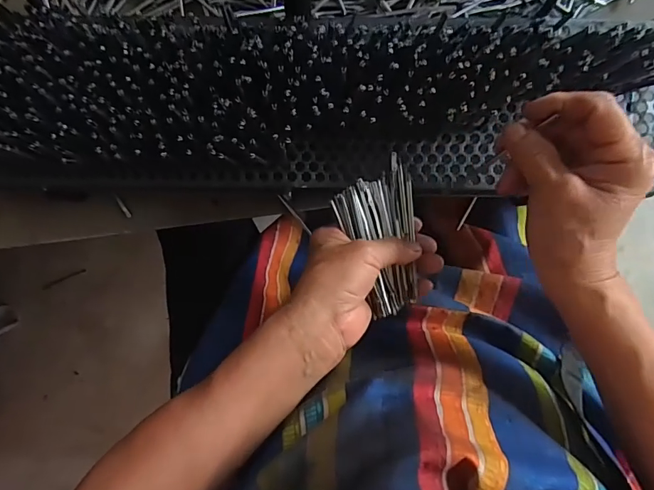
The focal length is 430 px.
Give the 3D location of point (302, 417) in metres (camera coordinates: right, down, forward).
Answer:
(-0.018, 0.124, 0.312)

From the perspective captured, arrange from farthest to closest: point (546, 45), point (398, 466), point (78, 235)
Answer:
point (78, 235), point (546, 45), point (398, 466)

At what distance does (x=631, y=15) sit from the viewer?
0.43 meters

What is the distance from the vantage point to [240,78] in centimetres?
31.6

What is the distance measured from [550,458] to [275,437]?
7.13 inches

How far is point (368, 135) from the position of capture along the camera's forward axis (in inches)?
14.64

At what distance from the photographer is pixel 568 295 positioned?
286 mm

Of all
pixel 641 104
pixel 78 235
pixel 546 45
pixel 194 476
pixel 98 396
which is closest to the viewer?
pixel 194 476

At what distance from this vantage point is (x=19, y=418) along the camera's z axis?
3.109 feet

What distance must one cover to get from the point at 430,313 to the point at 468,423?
0.13m

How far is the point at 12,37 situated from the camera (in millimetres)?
317

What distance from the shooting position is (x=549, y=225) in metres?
0.27

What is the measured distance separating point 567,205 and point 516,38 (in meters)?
0.14

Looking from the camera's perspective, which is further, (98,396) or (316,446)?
(98,396)

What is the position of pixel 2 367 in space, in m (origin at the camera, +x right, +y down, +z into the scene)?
(-0.692, 0.260, 0.911)

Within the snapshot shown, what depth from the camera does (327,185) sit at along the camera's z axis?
367 mm

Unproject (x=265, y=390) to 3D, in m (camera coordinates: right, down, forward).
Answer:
(-0.041, 0.098, 0.293)

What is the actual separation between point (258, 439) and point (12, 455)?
99.1 cm

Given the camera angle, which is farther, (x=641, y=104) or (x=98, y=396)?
(x=98, y=396)

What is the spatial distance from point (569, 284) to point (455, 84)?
0.16 metres

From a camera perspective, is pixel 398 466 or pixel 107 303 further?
pixel 107 303

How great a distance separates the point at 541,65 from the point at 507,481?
11.01 inches

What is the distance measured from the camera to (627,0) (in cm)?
43.0
